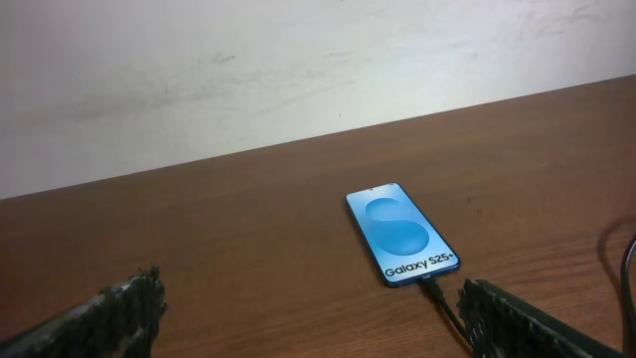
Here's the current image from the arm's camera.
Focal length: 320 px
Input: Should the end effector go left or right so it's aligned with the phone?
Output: Going by the photo, right.
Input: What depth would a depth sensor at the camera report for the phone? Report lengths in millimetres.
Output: 316mm or so.
